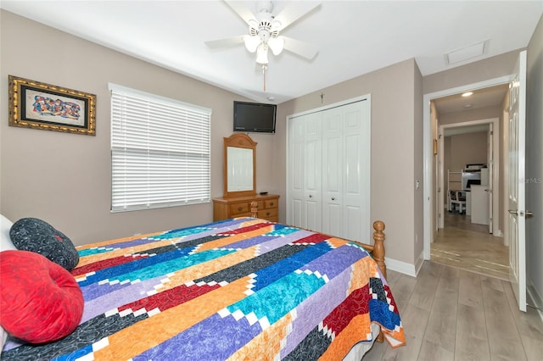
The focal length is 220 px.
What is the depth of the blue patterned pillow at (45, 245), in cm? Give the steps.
Endpoints: (10, 228), (79, 257)
Real size ≈ 37.3 cm
Size in pixels = sqrt((79 - 10)^2 + (257 - 228)^2) = 75 px
Distance = focal length * real size / size in pixels = 220 * 37.3 / 75 = 109.4 cm
